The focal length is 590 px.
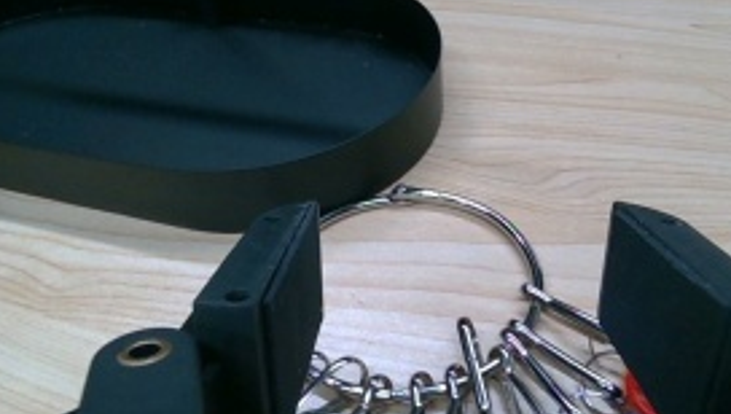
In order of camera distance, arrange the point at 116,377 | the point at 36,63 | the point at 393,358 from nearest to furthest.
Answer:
the point at 116,377 < the point at 393,358 < the point at 36,63

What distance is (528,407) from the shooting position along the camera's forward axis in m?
0.152

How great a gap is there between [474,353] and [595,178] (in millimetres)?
96

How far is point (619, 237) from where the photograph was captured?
9.5cm

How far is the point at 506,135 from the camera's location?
0.795 ft

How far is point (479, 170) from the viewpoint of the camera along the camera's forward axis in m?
0.228

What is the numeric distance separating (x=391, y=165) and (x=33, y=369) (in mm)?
134

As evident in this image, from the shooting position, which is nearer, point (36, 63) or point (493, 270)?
point (493, 270)

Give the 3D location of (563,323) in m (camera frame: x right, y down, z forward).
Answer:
(0.060, 0.035, 0.171)

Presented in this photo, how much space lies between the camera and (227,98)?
0.284 metres

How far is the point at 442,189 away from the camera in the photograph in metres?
0.223

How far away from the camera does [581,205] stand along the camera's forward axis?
0.208 meters

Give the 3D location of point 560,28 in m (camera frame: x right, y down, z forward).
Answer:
(0.103, -0.094, 0.303)

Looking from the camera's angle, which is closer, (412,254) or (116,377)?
(116,377)

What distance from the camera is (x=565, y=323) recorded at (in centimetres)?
17.1

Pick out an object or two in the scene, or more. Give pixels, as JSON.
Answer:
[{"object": "ring", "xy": [452, 219]}]

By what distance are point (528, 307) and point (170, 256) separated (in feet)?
0.411

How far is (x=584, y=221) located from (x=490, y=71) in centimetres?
10.7
